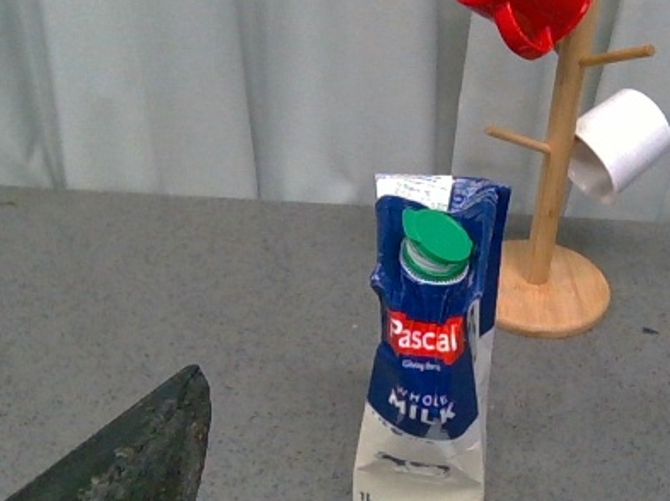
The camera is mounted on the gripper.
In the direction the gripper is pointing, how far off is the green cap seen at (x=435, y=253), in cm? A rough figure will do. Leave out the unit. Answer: 18
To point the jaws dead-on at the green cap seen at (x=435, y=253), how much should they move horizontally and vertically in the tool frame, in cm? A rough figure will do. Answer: 1 left, 7 down
